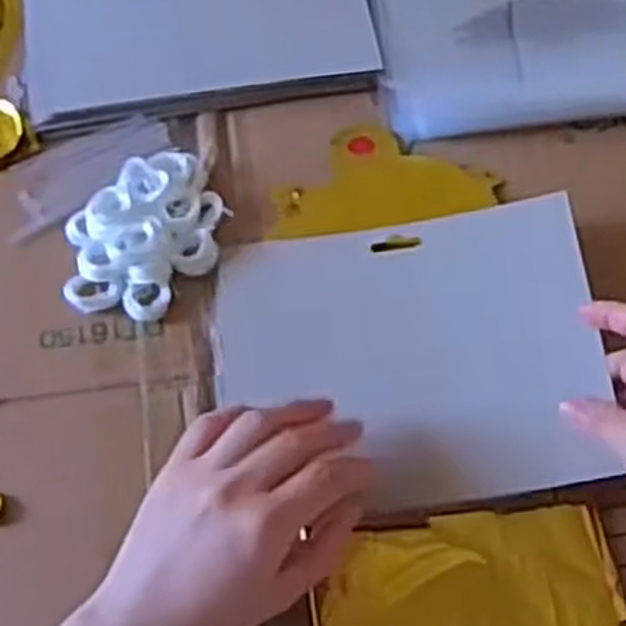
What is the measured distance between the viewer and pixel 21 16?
0.670 meters

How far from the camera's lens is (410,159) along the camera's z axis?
596 millimetres

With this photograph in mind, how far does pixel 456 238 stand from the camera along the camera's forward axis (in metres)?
0.553

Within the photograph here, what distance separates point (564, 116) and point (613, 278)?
0.369 ft

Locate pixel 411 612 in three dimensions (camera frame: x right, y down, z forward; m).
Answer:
(0.047, 0.142, 0.472)

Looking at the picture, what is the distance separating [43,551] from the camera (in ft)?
1.663

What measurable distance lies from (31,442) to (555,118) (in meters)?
0.354

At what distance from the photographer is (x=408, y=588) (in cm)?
47.8

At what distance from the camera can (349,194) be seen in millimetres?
584

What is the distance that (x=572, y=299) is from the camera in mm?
514

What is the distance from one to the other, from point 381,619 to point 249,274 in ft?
0.657

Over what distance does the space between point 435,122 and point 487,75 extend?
4.9 centimetres

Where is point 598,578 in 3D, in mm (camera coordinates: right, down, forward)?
(138, 128, 471)

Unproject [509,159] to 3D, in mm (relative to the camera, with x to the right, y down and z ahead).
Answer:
(118, -92, 602)

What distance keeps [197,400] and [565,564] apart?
0.205 metres

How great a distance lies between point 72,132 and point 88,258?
9.7 cm

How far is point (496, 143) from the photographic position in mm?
608

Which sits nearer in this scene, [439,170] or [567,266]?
[567,266]

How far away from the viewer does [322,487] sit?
436 millimetres

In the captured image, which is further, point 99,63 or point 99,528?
point 99,63
